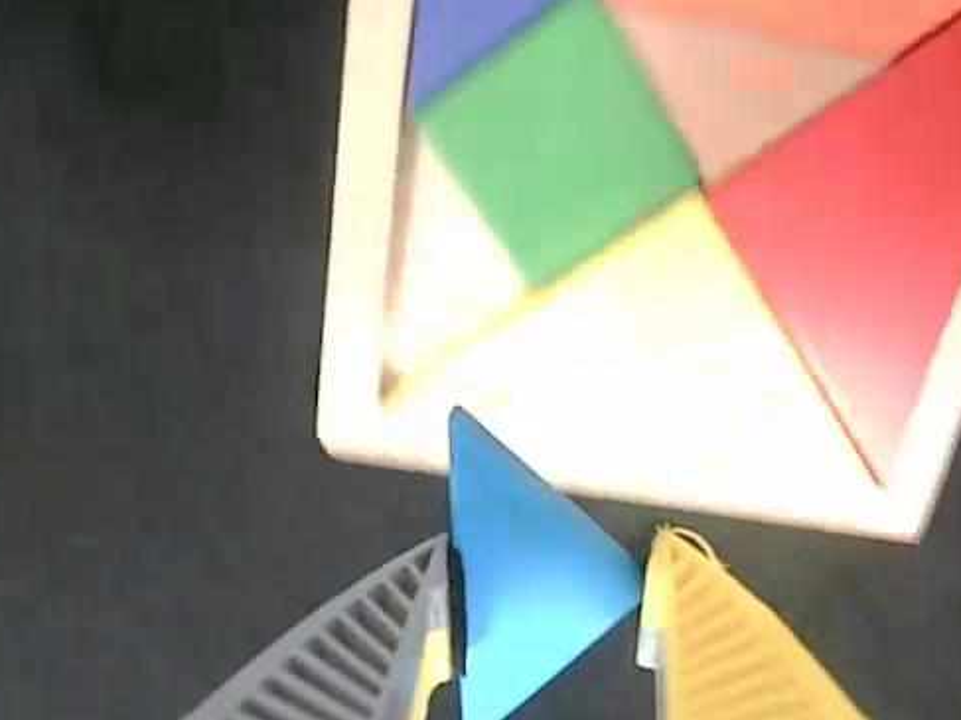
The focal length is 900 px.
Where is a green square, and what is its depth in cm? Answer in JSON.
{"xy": [555, 133], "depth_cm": 15.7}
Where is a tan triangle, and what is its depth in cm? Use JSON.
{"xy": [735, 87], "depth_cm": 15.5}
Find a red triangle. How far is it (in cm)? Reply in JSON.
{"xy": [853, 221], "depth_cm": 16.0}
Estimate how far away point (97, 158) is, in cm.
16.3
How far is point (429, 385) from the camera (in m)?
0.18
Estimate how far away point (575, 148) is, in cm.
15.8
